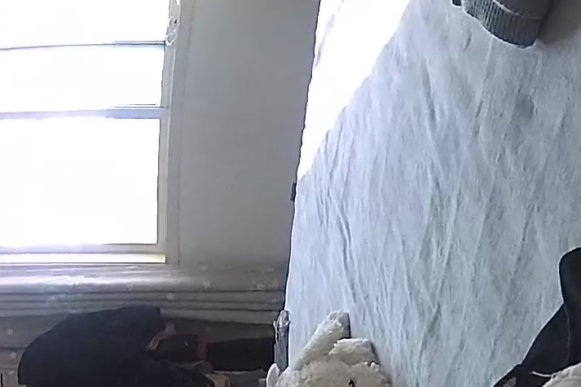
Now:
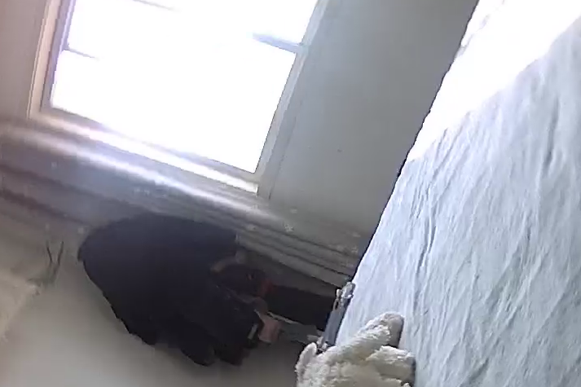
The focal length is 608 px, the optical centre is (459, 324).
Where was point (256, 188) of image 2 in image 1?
[163, 258]
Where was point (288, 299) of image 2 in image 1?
[229, 352]
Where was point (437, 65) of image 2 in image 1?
[296, 84]
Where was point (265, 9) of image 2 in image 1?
[118, 85]
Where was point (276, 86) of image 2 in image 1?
[151, 156]
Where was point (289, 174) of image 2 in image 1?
[190, 233]
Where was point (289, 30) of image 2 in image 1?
[145, 97]
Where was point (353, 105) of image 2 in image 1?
[228, 148]
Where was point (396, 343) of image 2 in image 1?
[349, 334]
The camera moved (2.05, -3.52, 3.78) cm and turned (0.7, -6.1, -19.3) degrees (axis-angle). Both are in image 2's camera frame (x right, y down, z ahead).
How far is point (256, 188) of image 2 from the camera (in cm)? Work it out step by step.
In image 1: (163, 258)
Lens distortion: too large to triangulate
Depth: about 268.9 cm
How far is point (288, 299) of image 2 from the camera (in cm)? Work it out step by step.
In image 1: (229, 352)
Lens distortion: too large to triangulate
Depth: about 278.2 cm
